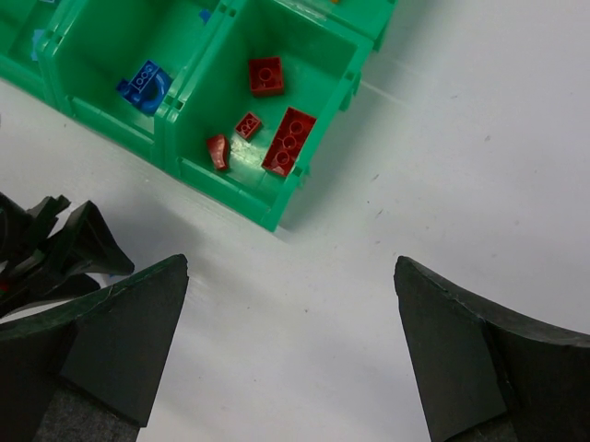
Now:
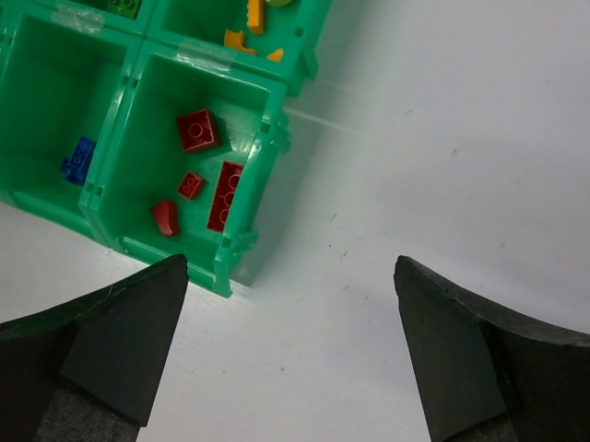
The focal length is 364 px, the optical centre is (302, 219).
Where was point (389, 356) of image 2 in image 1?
hidden
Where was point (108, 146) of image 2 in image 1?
[195, 65]
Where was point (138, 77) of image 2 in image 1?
[237, 8]
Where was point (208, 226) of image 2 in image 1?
[263, 164]
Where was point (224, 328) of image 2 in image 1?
[256, 265]
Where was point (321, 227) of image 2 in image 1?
[363, 185]
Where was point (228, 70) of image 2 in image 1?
[323, 19]
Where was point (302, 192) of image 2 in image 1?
[351, 151]
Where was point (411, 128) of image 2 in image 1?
[455, 111]
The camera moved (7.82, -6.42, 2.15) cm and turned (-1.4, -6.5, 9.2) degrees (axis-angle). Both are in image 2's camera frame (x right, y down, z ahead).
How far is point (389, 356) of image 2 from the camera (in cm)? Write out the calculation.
Match in image 1: hidden, so can't triangulate
Depth ≈ 32.8 cm
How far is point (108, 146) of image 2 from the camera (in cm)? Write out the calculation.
Match in image 1: (195, 65)
Lens distortion: small
Without the rotation = (195, 65) rotated by (1.4, 6.5, -9.2) degrees = (214, 75)
Disparity in x = 214 - 108 = 106 px
Pixels from centre = 214 - 302 = -88 px
Depth = (focal length × move right - pixels from centre × move ahead) / disparity = (364 × 7.82 - (-88) × 2.15) / 106 = (2846.48 - (-189.2)) / 106 = 3035.68 / 106 = 28.6 cm
